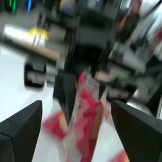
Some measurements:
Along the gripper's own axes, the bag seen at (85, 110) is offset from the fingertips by 7mm right, 2mm down and 1mm back.
